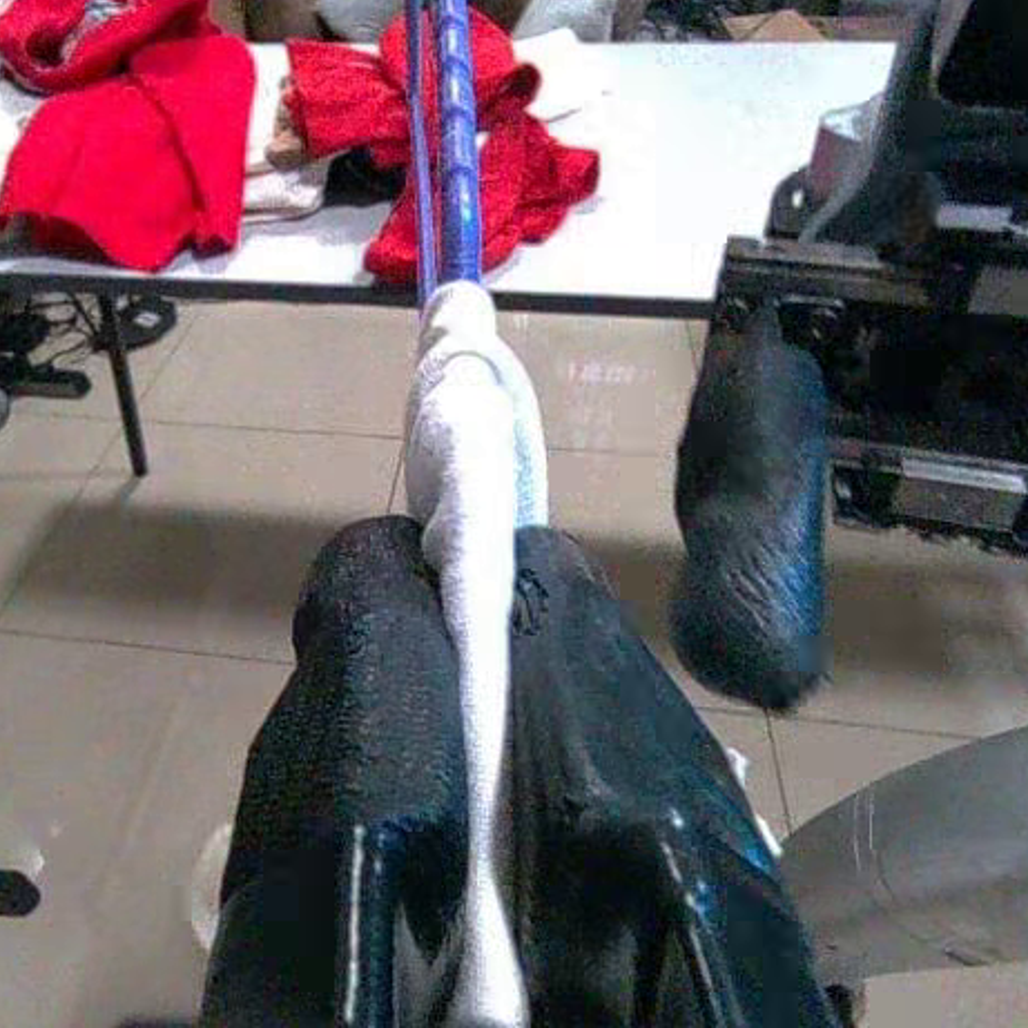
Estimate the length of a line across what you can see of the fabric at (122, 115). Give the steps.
True span ≈ 16.4 cm
Endpoints: (31, 120), (247, 110)
Apparent span = √((247 - 31)² + (120 - 110)²) = 216 px
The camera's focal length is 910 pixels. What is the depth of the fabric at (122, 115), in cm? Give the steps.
Distance = focal length × true span / apparent span = 910 × 16.4 / 216 = 69.1 cm
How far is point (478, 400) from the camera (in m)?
0.087
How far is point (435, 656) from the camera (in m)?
0.068
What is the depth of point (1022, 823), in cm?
40.2
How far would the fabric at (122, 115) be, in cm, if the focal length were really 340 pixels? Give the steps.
Distance = focal length × true span / apparent span = 340 × 16.4 / 216 = 25.8 cm
